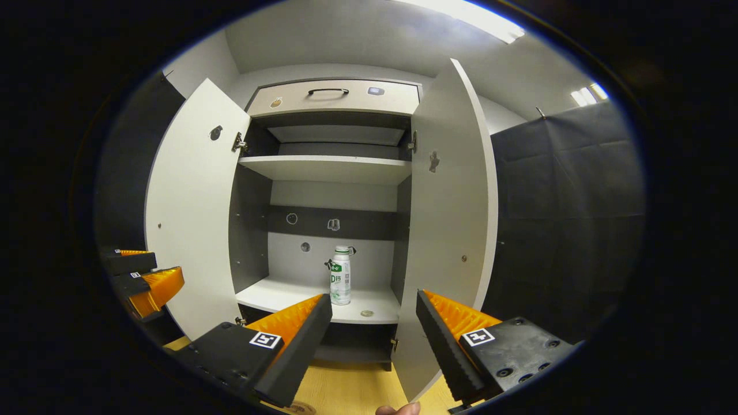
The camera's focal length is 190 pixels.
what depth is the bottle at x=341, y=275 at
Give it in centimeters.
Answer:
49.8
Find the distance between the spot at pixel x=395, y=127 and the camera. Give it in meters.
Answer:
0.527
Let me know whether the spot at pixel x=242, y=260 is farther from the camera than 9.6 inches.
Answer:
yes
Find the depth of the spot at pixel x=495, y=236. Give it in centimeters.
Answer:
15.8
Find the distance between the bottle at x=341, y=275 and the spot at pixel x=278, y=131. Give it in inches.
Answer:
23.4
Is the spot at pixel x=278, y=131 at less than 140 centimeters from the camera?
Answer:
yes
